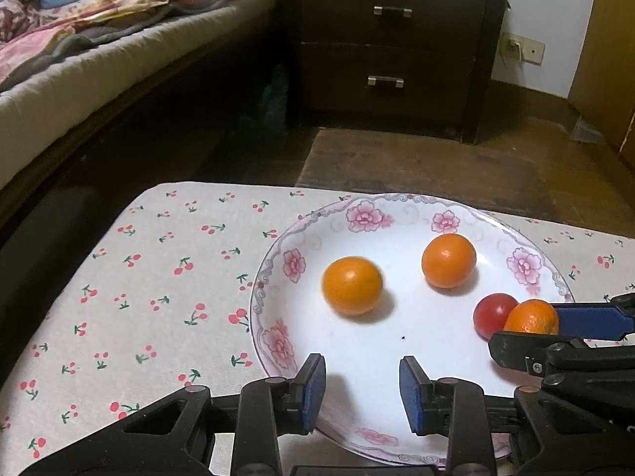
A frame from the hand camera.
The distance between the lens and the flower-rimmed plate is 21.4 centimeters.
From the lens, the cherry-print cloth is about 20.4 centimeters away.
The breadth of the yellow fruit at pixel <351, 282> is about 3.3 centimeters.
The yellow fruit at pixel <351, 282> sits 19.1 centimeters from the camera.
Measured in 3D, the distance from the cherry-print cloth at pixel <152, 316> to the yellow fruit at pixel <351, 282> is 13.0 centimeters.
